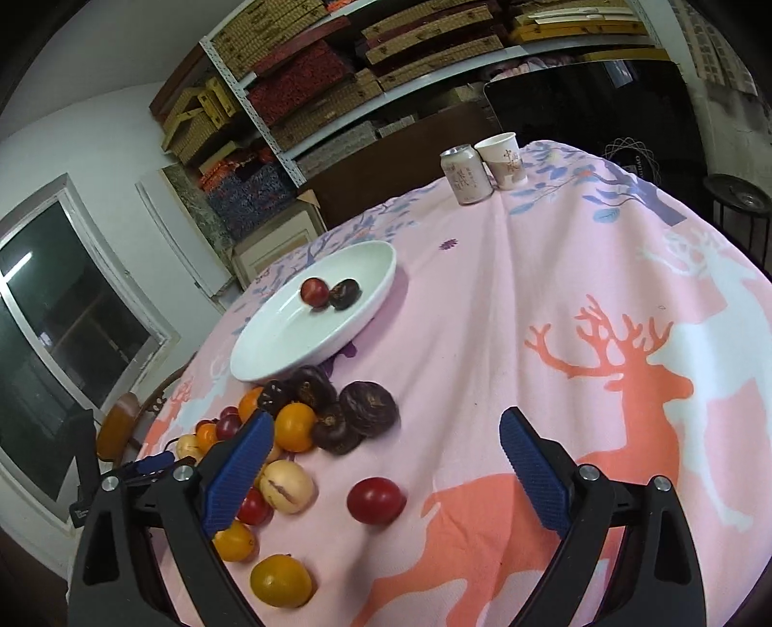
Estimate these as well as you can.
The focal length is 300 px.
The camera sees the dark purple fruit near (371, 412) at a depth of 186 millimetres.
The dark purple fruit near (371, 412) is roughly 35 millimetres across.
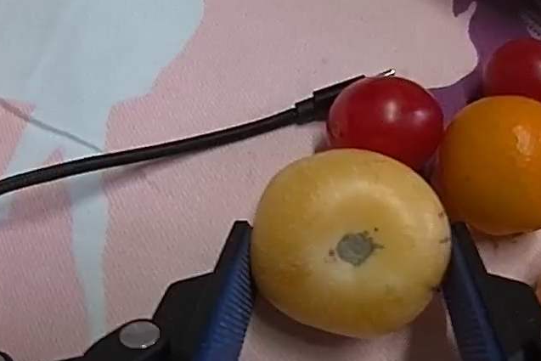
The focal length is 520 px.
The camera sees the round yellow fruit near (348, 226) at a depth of 103 millimetres.
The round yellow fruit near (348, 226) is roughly 42 millimetres across.
